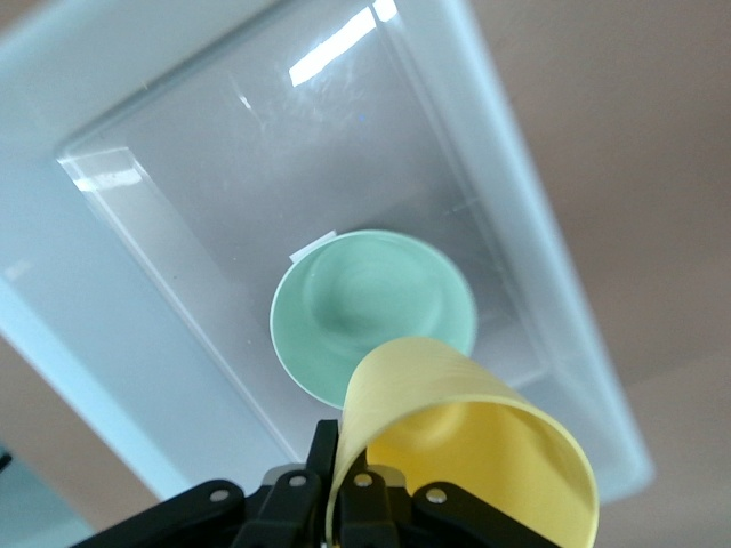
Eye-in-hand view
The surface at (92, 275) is 1.9cm above the table.
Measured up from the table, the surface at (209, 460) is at 4.7cm.
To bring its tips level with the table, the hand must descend 14.7cm.
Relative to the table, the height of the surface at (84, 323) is 3.9cm.
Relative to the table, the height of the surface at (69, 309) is 3.9cm.
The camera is 27.5cm above the table.
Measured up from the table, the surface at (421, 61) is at 0.0cm.
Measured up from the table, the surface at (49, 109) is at 0.0cm.
